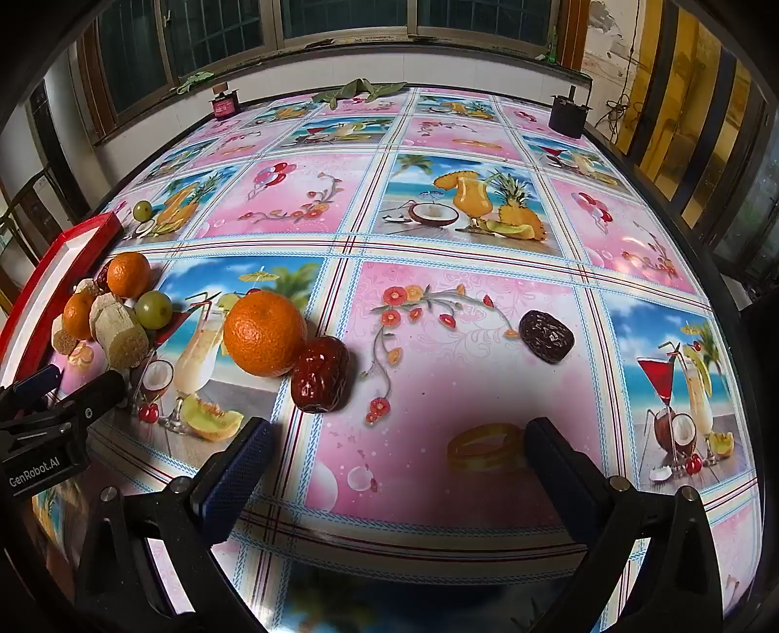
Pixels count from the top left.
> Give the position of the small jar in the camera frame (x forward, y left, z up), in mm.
(412, 362, 481)
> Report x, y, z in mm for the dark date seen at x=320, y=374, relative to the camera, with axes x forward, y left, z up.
(107, 28, -15)
